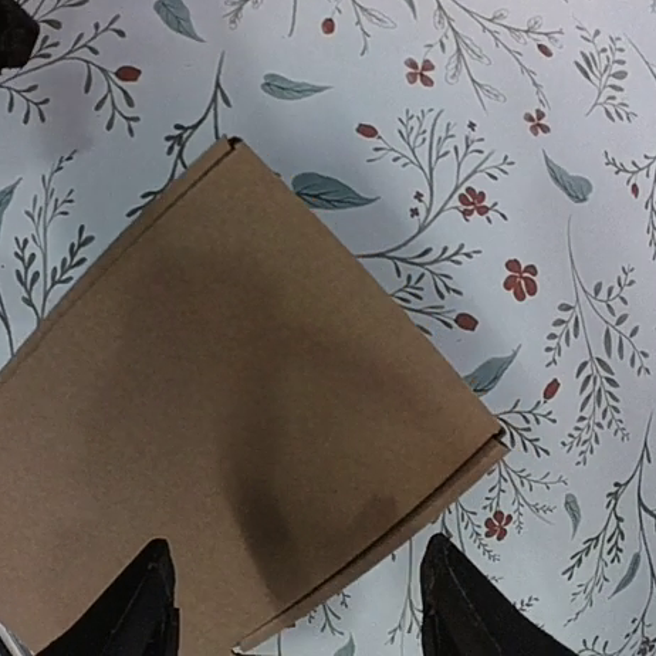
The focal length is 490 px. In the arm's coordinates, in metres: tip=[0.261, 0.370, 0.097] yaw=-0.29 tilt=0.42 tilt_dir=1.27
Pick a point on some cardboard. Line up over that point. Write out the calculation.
Cardboard: at (227, 396)
Spot straight below the gripper: (296, 513)
Error right in the image ≈ -0.016 m
Error up in the image ≈ 0.032 m
Image right, in the arm's axes = (cos(yaw), sin(yaw)) = (cos(-0.29), sin(-0.29)) = (0.958, -0.286)
Image up, in the arm's axes = (-sin(yaw), cos(yaw)) = (0.286, 0.958)
Move = error right × image right + error up × image up = -0.016 × (0.958, -0.286) + 0.032 × (0.286, 0.958) = (-0.006, 0.035) m
New position = tip + move = (0.261, 0.370) + (-0.006, 0.035) = (0.255, 0.405) m
Distance to move = √((-0.006)² + 0.035²) = 0.036 m
Already lined up (within 0.02 m)? 0.036 ≥ 0.02, so no
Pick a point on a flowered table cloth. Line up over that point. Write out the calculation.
Flowered table cloth: at (518, 144)
Spot straight below the gripper: (296, 513)
Error right in the image ≈ 0.096 m
Error up in the image ≈ 0.118 m
Image right, in the arm's axes = (cos(yaw), sin(yaw)) = (cos(-0.29), sin(-0.29)) = (0.958, -0.286)
Image up, in the arm's axes = (-sin(yaw), cos(yaw)) = (0.286, 0.958)
Move = error right × image right + error up × image up = 0.096 × (0.958, -0.286) + 0.118 × (0.286, 0.958) = (0.126, 0.086) m
New position = tip + move = (0.261, 0.370) + (0.126, 0.086) = (0.387, 0.456) m
Distance to move = √(0.126² + 0.086²) = 0.153 m
Already lined up (within 0.02 m)? 0.153 ≥ 0.02, so no
